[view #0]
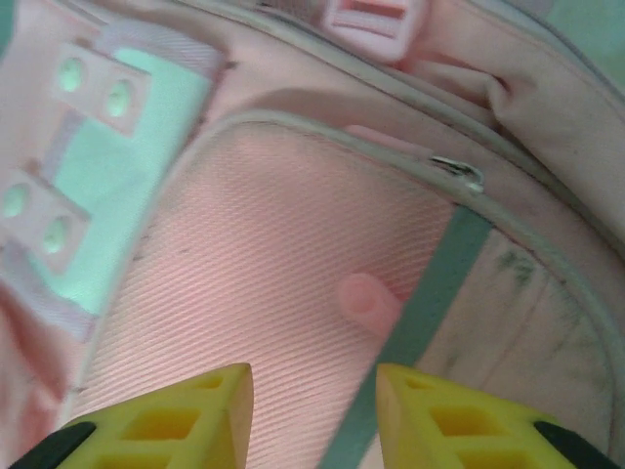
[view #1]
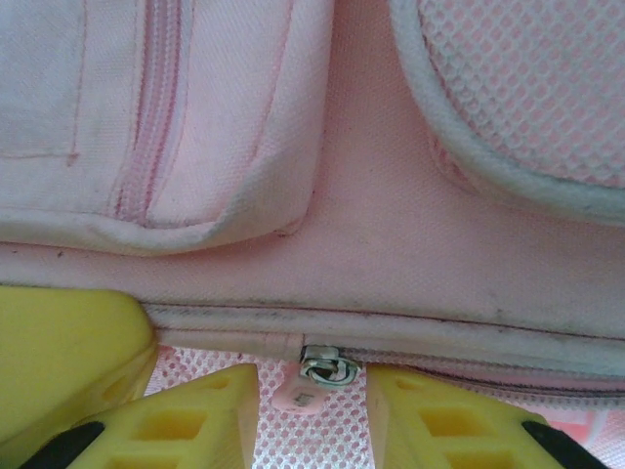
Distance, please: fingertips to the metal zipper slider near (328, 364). 1.5 cm
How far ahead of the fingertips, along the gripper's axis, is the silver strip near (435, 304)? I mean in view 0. 1.0 cm
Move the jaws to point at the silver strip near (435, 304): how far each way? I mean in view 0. right 3.0 cm, up 1.6 cm
